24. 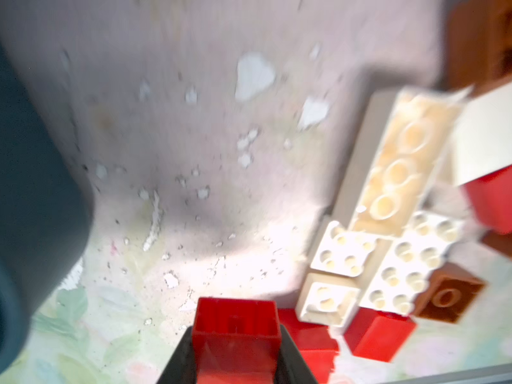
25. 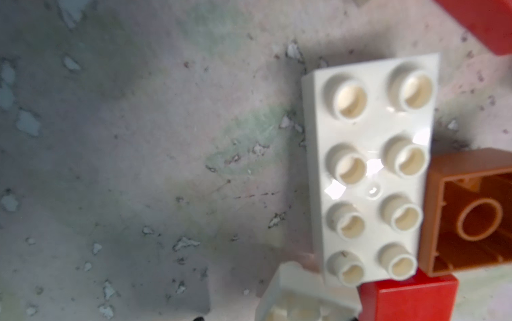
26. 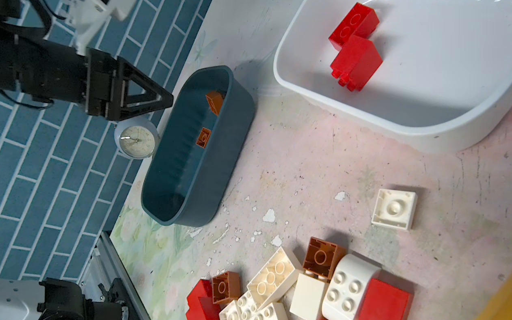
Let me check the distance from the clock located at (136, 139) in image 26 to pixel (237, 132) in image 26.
around 0.300 meters

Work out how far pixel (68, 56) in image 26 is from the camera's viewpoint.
around 0.304 meters

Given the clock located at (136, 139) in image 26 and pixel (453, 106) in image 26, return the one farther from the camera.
the clock located at (136, 139) in image 26

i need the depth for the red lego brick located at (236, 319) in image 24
around 0.086 meters

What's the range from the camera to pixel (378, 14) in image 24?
around 0.110 meters

